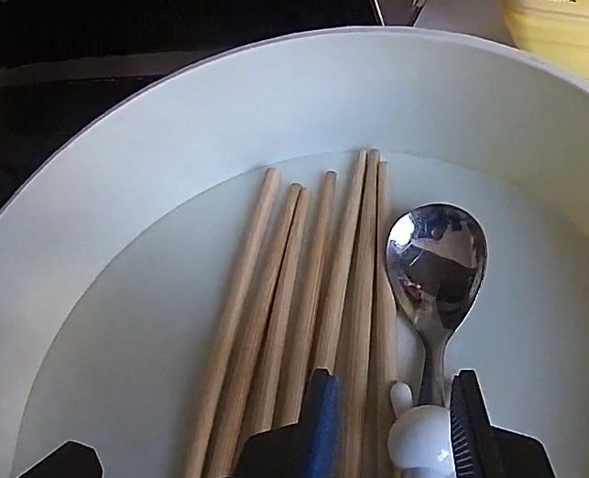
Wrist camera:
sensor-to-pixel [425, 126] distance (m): 0.21
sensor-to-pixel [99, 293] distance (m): 0.25
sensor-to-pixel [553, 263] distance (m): 0.18
